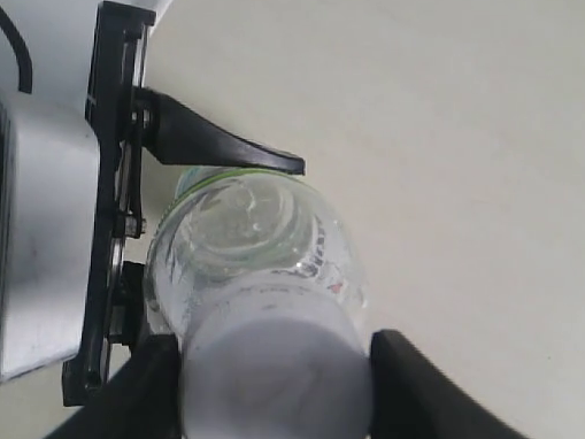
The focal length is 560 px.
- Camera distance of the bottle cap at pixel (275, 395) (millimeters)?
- Roughly 101 mm from the viewpoint.
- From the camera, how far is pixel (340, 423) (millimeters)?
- Its depth is about 82 mm.
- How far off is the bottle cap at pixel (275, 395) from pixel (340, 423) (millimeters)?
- 22 mm
